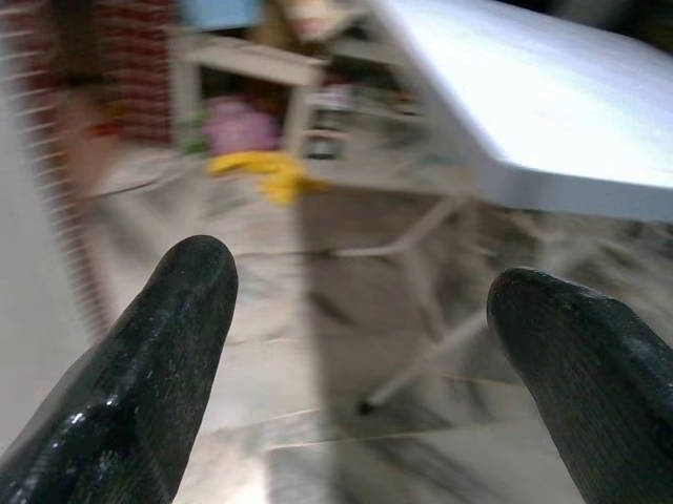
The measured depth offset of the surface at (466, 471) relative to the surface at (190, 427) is 32 in.
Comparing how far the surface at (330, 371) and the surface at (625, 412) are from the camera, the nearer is the surface at (625, 412).
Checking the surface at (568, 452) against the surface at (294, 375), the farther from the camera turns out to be the surface at (294, 375).
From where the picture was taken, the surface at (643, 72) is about 34 in away.
